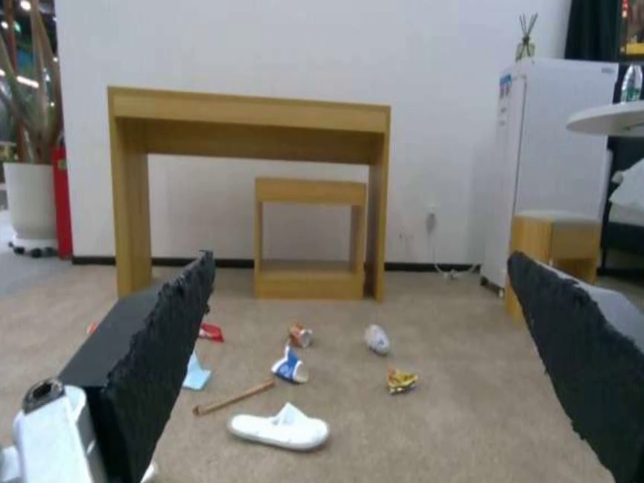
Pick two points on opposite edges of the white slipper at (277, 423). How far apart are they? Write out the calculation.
True size ≈ 24.1 cm
Edges: (239, 414), (327, 435)
Apparent size = √((327 - 239)² + (435 - 414)²) = 90 px
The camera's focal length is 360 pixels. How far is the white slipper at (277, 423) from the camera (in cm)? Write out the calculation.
Depth = focal length · true size / apparent size = 360 · 24.1 / 90 = 96.4 cm
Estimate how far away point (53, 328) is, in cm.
139.6
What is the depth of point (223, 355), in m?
1.276
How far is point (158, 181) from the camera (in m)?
2.259
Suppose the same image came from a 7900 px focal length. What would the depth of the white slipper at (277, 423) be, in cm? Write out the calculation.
Depth = focal length · true size / apparent size = 7900 · 24.1 / 90 = 2115.4 cm
